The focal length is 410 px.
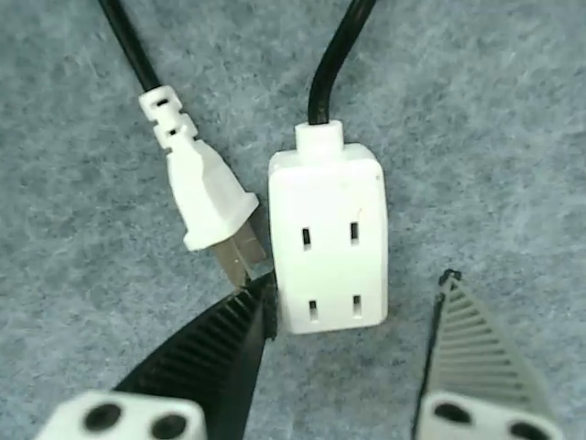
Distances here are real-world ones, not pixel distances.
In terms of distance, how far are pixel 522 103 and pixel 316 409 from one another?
0.127 metres

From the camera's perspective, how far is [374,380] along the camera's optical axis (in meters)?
0.154

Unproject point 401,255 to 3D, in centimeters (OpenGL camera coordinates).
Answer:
(3.4, -1.1, -12.8)

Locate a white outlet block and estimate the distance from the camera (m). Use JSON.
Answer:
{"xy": [329, 234], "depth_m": 0.104}

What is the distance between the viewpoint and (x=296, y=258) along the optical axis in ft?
0.353

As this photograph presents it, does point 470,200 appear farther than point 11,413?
No

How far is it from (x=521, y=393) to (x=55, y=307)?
13.5cm

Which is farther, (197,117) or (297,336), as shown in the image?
(297,336)

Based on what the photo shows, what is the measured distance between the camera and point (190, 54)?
100 millimetres

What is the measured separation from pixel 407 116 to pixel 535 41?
0.109 feet

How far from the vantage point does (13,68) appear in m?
0.102

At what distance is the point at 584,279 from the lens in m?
0.132

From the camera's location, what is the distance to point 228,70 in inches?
4.01

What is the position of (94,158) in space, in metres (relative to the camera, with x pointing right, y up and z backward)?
(-0.054, 0.017, -0.113)

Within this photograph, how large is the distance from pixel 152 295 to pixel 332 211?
0.070 m

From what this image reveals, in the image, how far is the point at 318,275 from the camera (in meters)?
0.110

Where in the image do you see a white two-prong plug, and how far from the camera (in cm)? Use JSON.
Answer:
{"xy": [209, 196], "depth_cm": 9.9}

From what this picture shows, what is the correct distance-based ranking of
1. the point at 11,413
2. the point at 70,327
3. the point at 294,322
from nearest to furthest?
1. the point at 294,322
2. the point at 70,327
3. the point at 11,413

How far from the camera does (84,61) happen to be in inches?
3.98
